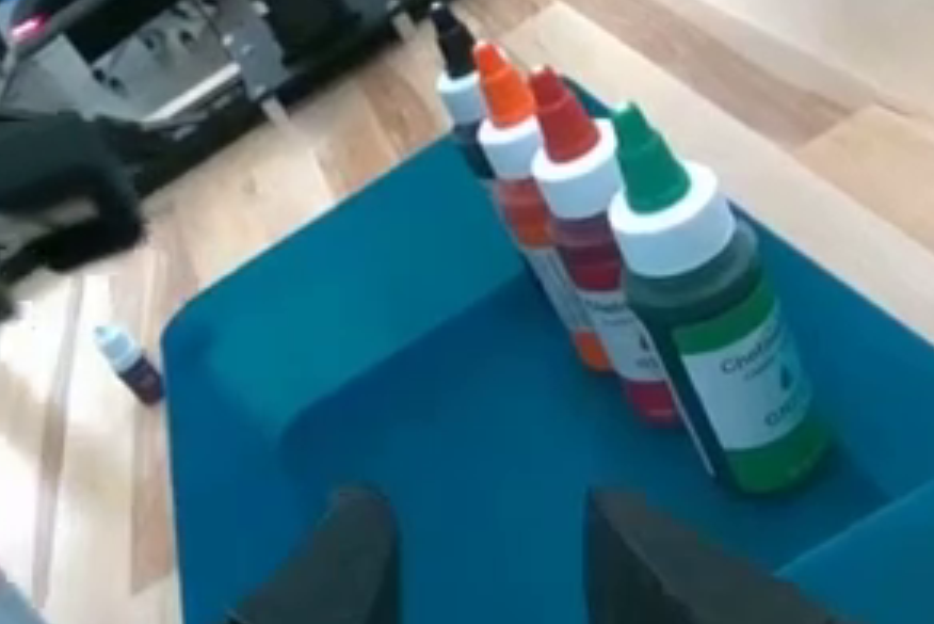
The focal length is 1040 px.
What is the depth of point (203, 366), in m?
0.42
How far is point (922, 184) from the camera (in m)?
0.35
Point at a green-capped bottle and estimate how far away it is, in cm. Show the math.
Position in the image: (698, 292)
Endpoints: (642, 321), (762, 277)
Span in pixels = √((762 − 642)² + (321 − 277)²) = 128 px
Real span ≈ 3.0 cm
Distance from the camera = focal length × real span ÷ span in pixels = 1040 × 3.0 ÷ 128 = 24.4 cm
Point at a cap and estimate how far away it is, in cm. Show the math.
Position in the image: (564, 120)
Endpoints: (555, 71), (575, 159)
Span in pixels = √((575 − 555)² + (159 − 71)²) = 90 px
Real span ≈ 2.4 cm
Distance from the camera = focal length × real span ÷ span in pixels = 1040 × 2.4 ÷ 90 = 27.7 cm
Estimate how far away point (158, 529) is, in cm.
43.9
